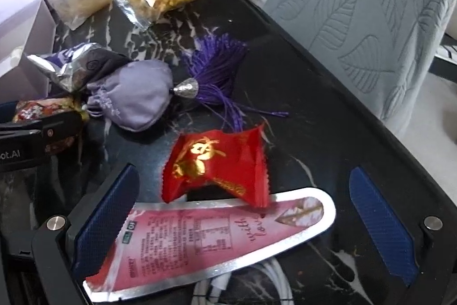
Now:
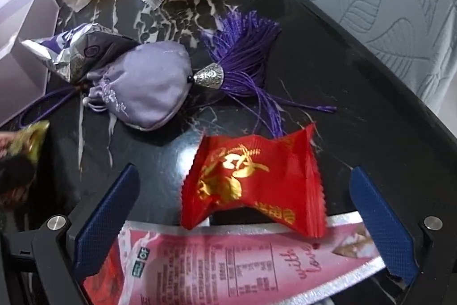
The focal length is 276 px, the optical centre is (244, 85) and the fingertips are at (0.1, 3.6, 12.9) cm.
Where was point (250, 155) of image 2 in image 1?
[211, 143]
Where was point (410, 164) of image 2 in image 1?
[349, 158]
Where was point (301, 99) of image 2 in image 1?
[260, 106]
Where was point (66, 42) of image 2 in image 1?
[67, 58]
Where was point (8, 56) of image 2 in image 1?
[16, 68]
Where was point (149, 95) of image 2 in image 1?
[138, 103]
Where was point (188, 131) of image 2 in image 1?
[169, 132]
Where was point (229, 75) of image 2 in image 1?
[202, 87]
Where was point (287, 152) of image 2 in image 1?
[241, 143]
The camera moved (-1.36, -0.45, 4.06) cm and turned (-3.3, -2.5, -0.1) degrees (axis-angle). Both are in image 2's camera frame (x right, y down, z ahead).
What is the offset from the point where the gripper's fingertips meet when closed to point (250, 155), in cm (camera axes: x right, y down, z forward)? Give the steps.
Same point in image 1: (211, 143)
Lens distortion: small
Corrected for the turn = (211, 143) rotated by (3.3, 2.5, 0.1) degrees = (223, 126)
Parallax in y = 126 - 155 = -29 px
Pixels from centre = 126 - 85 = 41 px
Depth = (focal length * move down - pixels from centre * move ahead) / parallax = (276 * (-0.45) - 41 * 4.06) / (-29) = (-124.2 - 166.46) / (-29) = -290.66 / (-29) = 10.0 cm
Right of the camera = (x - centre x) * depth / focal length = (250 - 244) * 10.0 / 276 = 0.2 cm
Down from the camera = (y - centre y) * depth / focal length = (155 - 85) * 10.0 / 276 = 2.5 cm
Offset = (right, down, depth) - fingertips = (0.2, 2.5, 10.0) - (0.1, 3.6, 12.9) = (0.1, -1.1, -2.9) cm
Between the fingers? maybe
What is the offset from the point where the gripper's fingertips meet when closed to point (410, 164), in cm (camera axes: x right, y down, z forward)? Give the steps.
Same point in image 1: (349, 158)
Lens distortion: too large to triangulate
Depth ≈ 12.3 cm
Right of the camera ≈ 8.8 cm
Down from the camera ≈ 4.2 cm
Offset = (right, down, depth) - fingertips = (8.8, 4.2, 12.3) - (0.1, 3.6, 12.9) = (8.7, 0.6, -0.6) cm
Between the fingers? no
